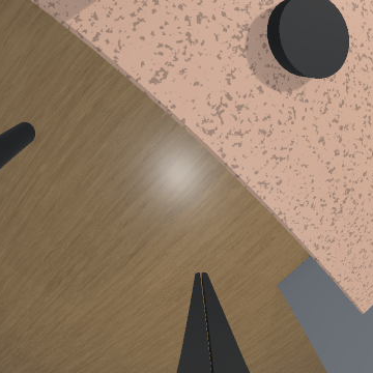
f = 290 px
Input: Find which of the spot at x=213, y=309 and the spot at x=153, y=357 lies farther from the camera.
Output: the spot at x=153, y=357
Input: Find which of the spot at x=127, y=92 and the cap at x=308, y=37 lies farther from the camera.
Output: the spot at x=127, y=92
Input: Find which of the spot at x=126, y=263 and the spot at x=298, y=346 lies farther from the camera.
Output: the spot at x=298, y=346
Input: Find which of the spot at x=121, y=163 and the spot at x=317, y=296 lies farther from the camera.
Output: the spot at x=317, y=296
Input: How far apart, point to point, are the cap at x=308, y=37 and the spot at x=127, y=92 (cm)?
Output: 96.7 cm
